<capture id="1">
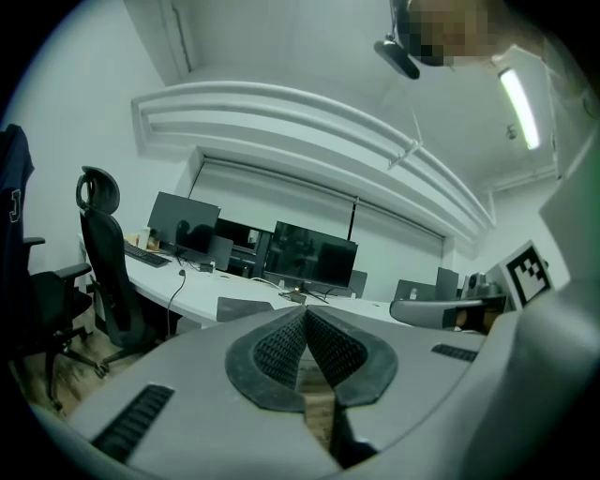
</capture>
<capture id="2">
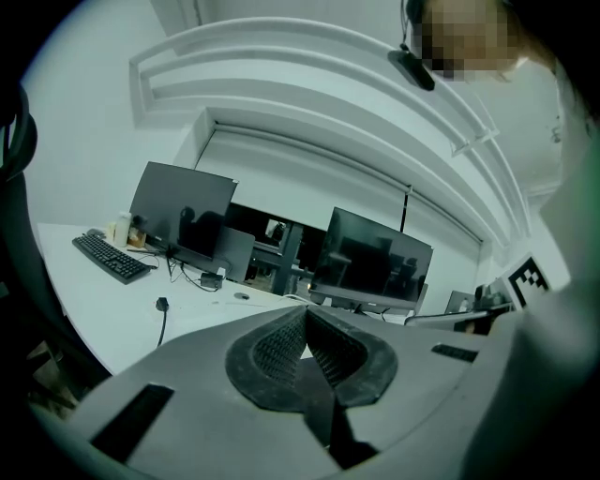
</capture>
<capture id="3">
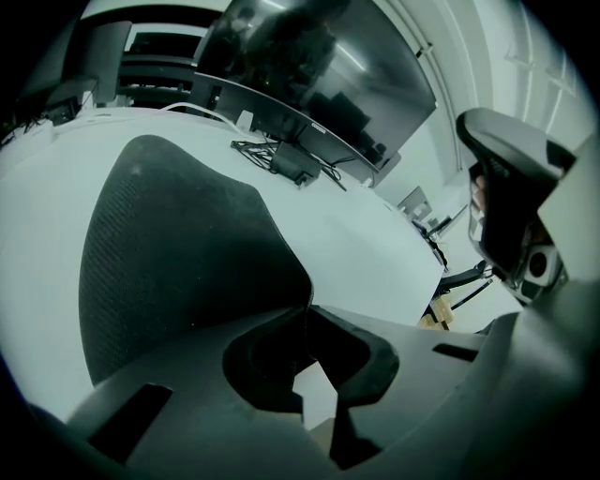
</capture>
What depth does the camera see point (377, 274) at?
21.5 cm.
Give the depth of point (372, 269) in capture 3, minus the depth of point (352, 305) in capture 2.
-46.2 cm.
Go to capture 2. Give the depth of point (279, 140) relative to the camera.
89.2 cm.
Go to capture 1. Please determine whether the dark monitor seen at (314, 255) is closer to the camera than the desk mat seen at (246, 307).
No.
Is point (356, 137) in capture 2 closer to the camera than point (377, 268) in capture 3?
No.
